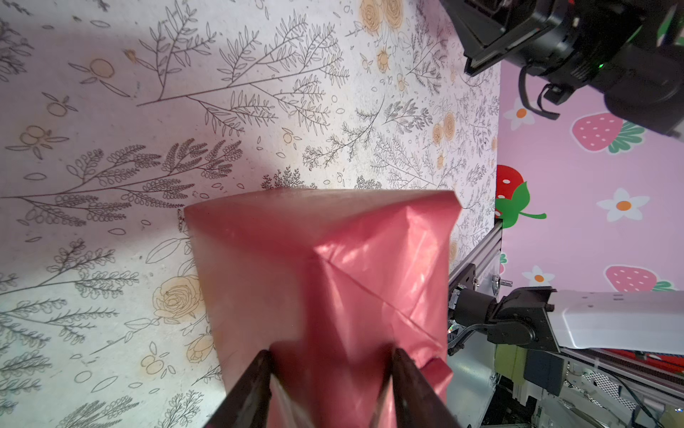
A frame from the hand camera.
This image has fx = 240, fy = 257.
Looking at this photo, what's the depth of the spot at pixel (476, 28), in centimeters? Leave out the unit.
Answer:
23.8
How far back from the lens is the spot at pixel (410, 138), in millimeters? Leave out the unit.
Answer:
307
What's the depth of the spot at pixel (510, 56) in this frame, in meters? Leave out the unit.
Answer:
0.257
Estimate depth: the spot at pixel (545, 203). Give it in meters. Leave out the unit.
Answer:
0.559
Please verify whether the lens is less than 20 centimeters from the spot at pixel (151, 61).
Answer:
yep
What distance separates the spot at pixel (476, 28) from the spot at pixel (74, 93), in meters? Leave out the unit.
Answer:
0.319
